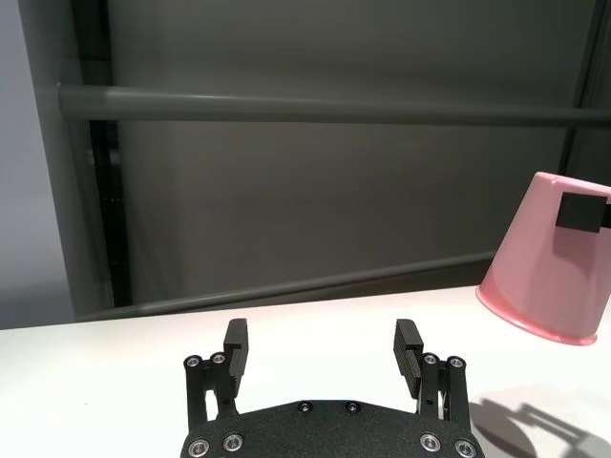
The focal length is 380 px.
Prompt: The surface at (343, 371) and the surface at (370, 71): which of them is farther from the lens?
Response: the surface at (370, 71)

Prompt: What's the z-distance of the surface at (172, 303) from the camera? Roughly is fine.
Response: 0.66 metres

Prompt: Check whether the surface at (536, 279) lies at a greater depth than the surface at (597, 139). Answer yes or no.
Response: no

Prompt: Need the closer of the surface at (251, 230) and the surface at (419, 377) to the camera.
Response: the surface at (419, 377)

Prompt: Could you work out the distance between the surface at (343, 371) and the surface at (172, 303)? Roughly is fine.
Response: 0.42 metres

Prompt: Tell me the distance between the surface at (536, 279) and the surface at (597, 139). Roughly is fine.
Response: 1.31 metres

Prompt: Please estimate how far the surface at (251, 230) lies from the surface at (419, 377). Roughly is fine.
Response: 0.75 metres

